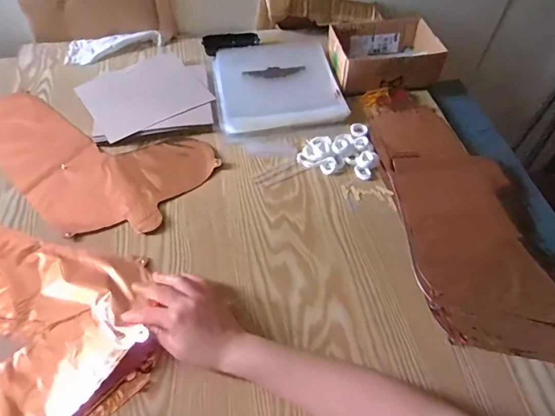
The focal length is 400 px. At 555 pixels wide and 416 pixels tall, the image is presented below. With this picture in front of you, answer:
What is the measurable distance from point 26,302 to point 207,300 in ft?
0.77

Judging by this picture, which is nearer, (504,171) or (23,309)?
(23,309)

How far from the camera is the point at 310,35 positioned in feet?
2.76

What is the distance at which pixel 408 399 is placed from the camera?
390mm

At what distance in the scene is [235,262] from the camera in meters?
0.54

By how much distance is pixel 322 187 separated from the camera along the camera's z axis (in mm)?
618

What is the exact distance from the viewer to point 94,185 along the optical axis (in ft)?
1.99

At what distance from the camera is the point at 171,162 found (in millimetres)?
632

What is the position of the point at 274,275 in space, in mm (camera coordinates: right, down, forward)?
(-4, 89, 528)

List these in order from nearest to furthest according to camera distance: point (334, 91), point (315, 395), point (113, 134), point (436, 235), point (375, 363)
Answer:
point (315, 395)
point (375, 363)
point (436, 235)
point (113, 134)
point (334, 91)

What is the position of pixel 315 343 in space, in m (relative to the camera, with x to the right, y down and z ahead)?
(0.044, 0.158, 0.472)

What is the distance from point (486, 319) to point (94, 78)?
2.437 ft

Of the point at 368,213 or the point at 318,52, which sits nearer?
the point at 368,213

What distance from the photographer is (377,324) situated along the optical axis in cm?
49.0

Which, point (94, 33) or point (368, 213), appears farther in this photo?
point (94, 33)

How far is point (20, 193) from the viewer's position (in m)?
0.59

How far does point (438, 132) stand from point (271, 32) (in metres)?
0.40

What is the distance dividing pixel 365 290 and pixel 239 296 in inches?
6.37

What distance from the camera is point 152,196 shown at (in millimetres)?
593

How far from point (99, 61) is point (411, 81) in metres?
0.60

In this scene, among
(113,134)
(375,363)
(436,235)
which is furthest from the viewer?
(113,134)

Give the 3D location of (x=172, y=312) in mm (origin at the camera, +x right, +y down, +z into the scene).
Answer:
(-112, 112, 429)

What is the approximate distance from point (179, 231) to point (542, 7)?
3.579 feet
